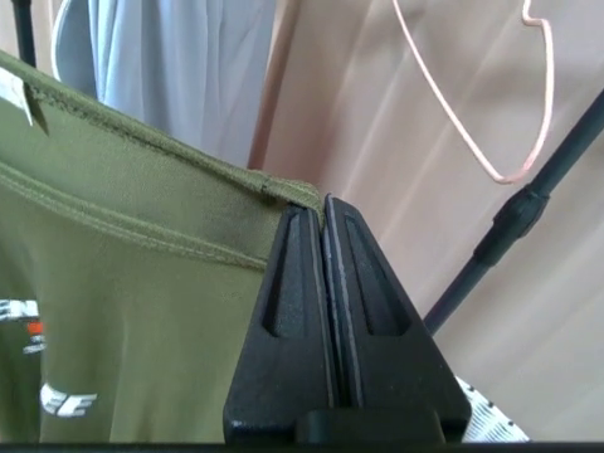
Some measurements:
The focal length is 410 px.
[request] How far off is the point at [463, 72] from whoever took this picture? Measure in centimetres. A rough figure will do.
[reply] 58 centimetres
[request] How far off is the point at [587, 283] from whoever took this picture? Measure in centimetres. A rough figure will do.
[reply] 70 centimetres
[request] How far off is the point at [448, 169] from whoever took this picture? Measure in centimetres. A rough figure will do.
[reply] 67 centimetres
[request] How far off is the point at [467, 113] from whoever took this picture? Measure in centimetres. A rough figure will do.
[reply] 61 centimetres
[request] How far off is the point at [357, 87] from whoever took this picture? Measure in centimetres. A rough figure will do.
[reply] 64 centimetres
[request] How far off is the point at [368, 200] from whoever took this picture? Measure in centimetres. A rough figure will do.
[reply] 76 centimetres
